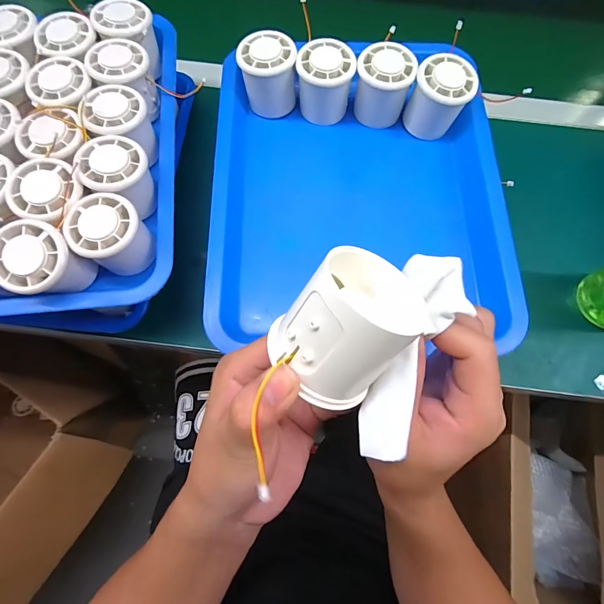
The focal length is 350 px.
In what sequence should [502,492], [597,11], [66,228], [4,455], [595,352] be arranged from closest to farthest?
[66,228], [595,352], [502,492], [597,11], [4,455]

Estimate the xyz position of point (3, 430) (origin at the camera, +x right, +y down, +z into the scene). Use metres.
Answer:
(-0.866, 0.371, 1.040)

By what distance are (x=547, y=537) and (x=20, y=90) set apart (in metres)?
1.266

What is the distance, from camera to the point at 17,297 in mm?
295

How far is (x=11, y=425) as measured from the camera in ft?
3.447

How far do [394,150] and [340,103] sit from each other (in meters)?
0.075

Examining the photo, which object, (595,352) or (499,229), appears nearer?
(499,229)

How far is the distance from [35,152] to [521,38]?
3.475ft

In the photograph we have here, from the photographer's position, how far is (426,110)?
332 mm

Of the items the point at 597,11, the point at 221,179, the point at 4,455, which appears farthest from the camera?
the point at 4,455

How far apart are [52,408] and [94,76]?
601mm

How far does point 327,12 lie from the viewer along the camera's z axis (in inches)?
38.77

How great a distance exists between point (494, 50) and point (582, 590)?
1.300m

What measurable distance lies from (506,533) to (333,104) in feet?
2.377

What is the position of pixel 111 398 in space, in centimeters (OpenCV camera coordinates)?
(-40.1, 20.1, 75.1)

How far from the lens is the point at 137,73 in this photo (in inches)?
12.83

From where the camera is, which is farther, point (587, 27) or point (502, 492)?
point (587, 27)

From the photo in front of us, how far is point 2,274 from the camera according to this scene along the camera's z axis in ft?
0.882

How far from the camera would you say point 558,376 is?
36.7 cm

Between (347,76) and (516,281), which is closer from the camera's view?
(516,281)

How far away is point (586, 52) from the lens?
2.600 feet

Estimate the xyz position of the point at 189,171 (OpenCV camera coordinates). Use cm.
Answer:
(-13.3, -15.6, 41.1)

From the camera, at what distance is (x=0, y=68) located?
32.5 centimetres
